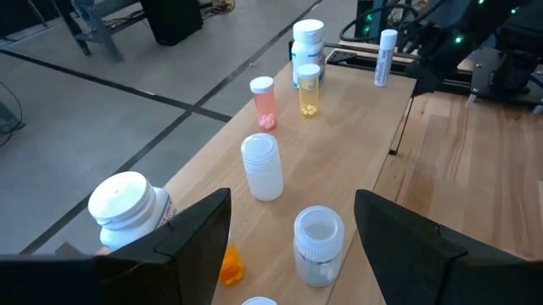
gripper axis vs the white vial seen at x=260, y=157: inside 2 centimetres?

No.

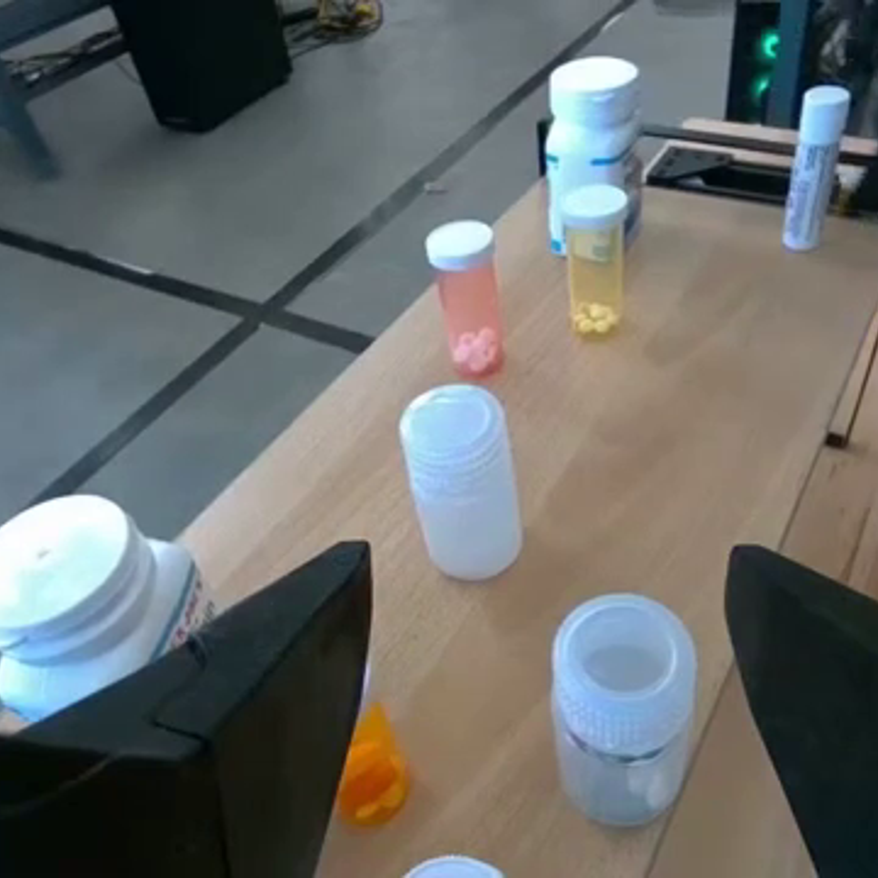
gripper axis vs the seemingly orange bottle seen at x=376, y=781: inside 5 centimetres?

No.

